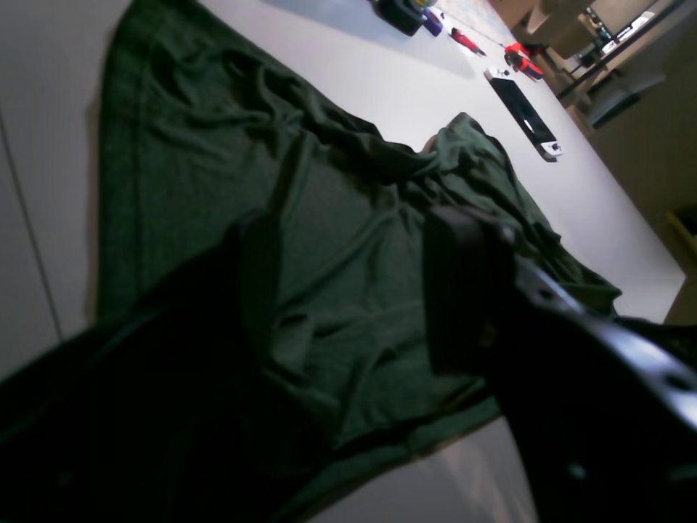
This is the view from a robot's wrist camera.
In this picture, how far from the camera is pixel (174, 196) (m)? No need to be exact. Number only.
0.25
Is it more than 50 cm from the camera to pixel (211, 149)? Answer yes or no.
No
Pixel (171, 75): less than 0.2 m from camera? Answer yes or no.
No
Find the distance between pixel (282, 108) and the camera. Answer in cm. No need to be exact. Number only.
35
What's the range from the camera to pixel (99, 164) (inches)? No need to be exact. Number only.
9
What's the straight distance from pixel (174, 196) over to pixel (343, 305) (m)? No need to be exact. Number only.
0.13
